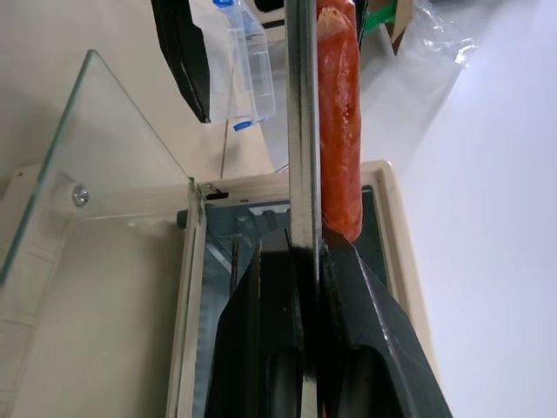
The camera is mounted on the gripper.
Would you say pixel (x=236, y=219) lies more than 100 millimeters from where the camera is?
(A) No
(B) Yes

B

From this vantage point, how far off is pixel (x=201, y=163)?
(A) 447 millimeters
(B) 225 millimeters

A

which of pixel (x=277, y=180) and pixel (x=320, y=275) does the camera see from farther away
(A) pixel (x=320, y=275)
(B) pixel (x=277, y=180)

B

